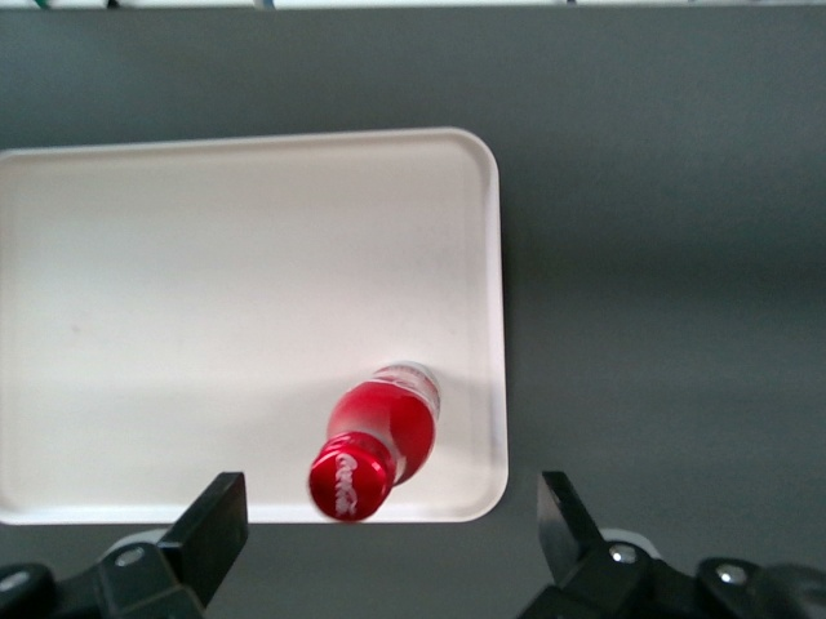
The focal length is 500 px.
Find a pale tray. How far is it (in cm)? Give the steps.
Location: (194, 283)
Edge pixels: (251, 138), (254, 521)
Size in the image = √((254 − 251)² + (521 − 138)²) = 383 px
Real size ≈ 27.3 cm
Distance from the camera = focal length × real size / size in the image = 500 × 27.3 / 383 = 35.6 cm
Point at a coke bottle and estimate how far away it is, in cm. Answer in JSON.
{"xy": [378, 441], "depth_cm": 19.8}
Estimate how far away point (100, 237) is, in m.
0.36
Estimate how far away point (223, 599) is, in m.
0.35
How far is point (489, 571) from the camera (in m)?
0.34
